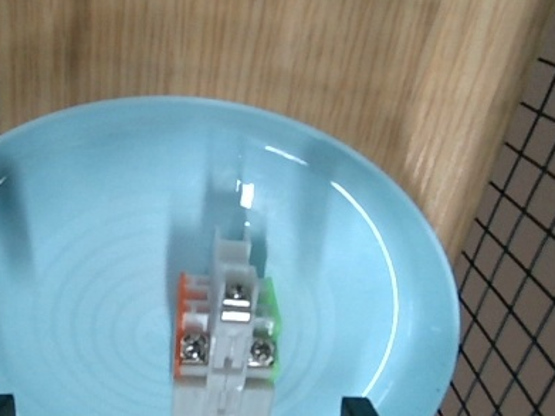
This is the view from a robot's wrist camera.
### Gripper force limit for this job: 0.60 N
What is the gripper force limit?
0.60 N

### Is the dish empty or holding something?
holding something

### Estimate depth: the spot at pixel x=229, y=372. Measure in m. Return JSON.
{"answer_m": 0.15}

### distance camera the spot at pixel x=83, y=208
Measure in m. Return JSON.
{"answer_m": 0.17}

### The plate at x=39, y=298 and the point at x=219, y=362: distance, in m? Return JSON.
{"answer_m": 0.07}

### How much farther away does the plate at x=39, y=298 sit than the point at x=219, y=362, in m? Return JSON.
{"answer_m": 0.03}

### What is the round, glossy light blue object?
It is a shallow plate or dish.

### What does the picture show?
A light blue dish on a wooden surface holds a small pale part with metal screws and orange and green sides, with a black grid at the right.

